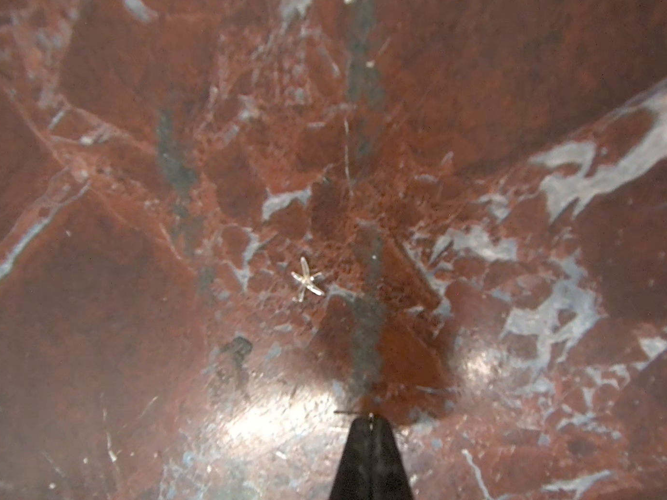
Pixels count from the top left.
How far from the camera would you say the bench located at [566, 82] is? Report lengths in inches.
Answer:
~2.8 inches
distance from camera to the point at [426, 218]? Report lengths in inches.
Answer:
~3.3 inches
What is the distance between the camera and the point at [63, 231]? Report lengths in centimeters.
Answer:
~10.0 centimeters
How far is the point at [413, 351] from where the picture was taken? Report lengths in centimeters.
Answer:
~9.3 centimeters
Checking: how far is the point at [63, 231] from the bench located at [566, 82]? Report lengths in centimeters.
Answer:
~13.8 centimeters
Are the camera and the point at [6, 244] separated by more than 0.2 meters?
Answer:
no
